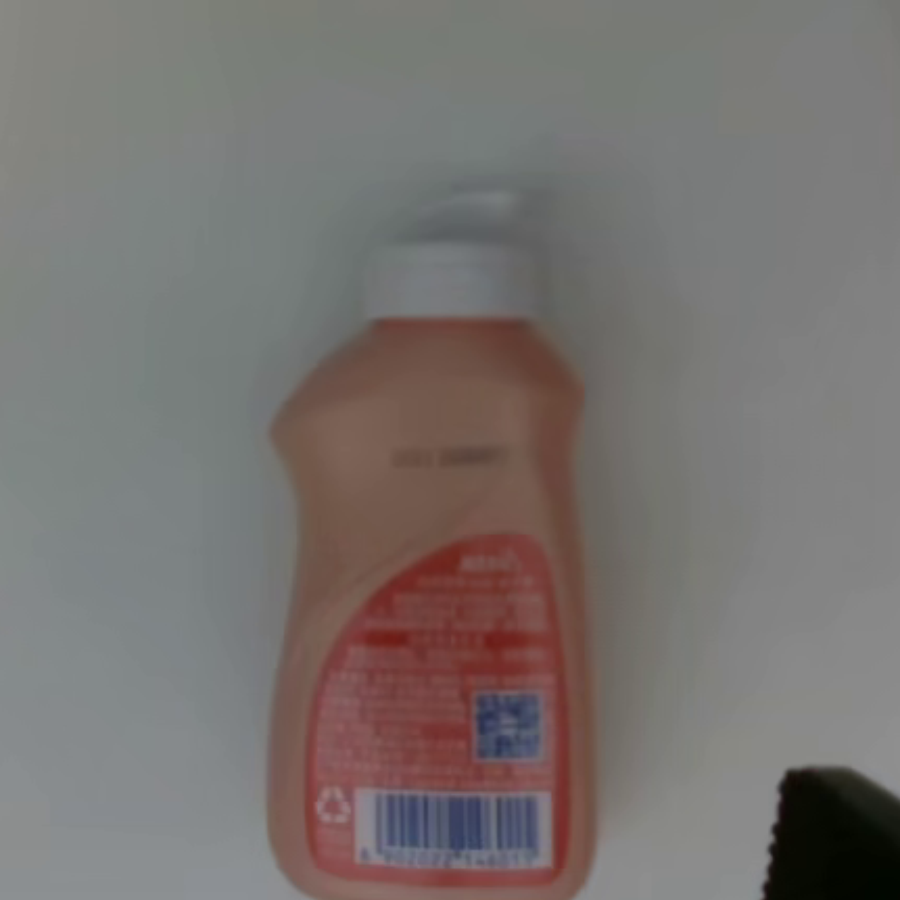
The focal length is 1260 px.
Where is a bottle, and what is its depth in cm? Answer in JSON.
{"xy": [435, 771], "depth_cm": 20.8}
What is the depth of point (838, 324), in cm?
23.0
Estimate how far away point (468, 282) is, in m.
0.214
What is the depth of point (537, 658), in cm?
20.8
